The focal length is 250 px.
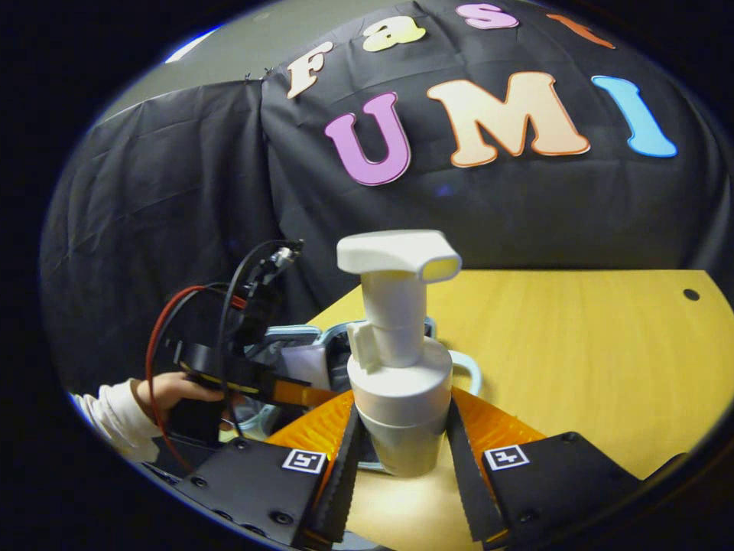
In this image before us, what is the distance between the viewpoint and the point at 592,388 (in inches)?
7.83

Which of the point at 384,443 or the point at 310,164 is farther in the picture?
the point at 310,164

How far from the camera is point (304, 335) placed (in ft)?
1.652

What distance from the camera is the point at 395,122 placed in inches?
23.51

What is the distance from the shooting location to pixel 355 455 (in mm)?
80

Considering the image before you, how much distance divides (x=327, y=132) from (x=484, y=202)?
24.73 inches

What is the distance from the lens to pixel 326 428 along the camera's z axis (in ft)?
0.297

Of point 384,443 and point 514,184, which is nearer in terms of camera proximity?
point 384,443

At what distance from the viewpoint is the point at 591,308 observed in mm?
351

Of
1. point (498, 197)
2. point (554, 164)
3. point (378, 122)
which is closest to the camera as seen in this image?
point (554, 164)

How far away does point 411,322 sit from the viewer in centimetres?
8.3

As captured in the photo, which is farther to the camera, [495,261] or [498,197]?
[495,261]

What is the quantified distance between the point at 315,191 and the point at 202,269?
61.2 cm

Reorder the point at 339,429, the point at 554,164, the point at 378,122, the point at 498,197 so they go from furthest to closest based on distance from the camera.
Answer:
the point at 378,122
the point at 498,197
the point at 554,164
the point at 339,429

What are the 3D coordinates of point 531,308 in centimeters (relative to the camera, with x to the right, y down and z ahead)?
(35.8, 8.0, 44.5)

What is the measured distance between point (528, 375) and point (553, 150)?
0.585 m

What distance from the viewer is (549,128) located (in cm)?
37.1

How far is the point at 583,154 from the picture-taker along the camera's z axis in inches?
13.62

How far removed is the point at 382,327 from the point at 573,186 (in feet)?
2.144

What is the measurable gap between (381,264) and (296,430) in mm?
93

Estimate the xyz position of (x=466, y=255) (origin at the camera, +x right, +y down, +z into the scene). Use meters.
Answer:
(0.303, -0.070, 0.703)

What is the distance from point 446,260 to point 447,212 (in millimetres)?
665

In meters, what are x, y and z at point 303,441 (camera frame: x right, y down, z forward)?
(-0.031, 0.078, 0.079)
